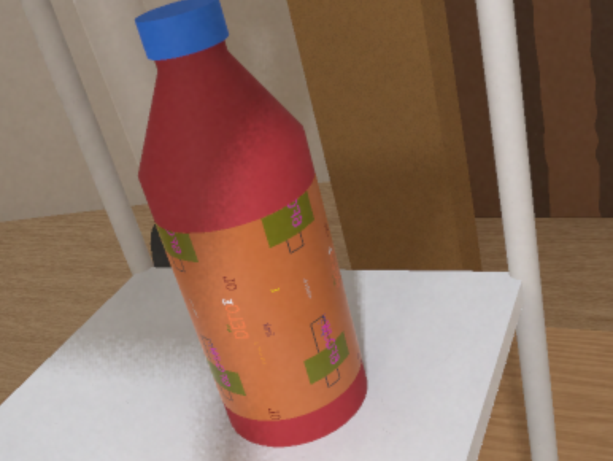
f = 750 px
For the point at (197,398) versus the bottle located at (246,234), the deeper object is the point at (197,398).
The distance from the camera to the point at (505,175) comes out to 14.0 in.
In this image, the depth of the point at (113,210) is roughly 18.5 in.
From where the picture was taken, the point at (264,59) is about 104.4 in away.
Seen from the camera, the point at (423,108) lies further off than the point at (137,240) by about 44.0 in.
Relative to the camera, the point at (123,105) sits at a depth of 24.7 in.
